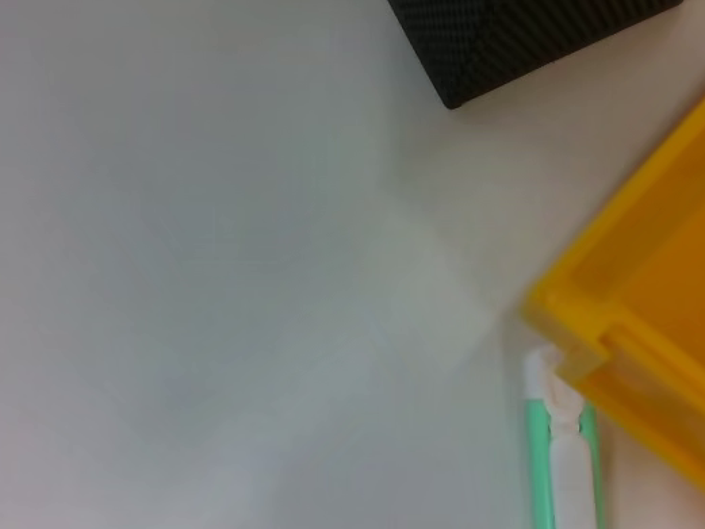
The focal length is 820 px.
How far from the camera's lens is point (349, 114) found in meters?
0.208

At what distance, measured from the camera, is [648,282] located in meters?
0.199

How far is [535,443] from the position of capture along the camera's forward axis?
0.187 meters

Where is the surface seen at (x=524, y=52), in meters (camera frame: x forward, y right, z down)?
(0.191, 0.040, -0.049)

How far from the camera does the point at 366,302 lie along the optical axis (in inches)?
7.78

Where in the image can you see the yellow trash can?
[701,357]

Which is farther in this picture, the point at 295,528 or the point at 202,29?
the point at 202,29

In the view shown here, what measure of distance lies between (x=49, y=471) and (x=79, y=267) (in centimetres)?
4.7

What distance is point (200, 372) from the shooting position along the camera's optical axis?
0.193 m

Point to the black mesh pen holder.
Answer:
[540,6]

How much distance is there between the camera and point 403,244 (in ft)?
0.659

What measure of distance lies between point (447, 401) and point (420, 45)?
8.8cm

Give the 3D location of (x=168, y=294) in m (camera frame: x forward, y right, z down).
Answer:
(0.197, -0.044, 0.007)

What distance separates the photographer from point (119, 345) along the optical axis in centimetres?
19.4

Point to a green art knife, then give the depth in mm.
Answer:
(562,494), 182 mm

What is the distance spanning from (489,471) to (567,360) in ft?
0.157

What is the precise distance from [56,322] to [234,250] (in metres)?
0.044

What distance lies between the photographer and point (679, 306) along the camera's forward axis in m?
0.198
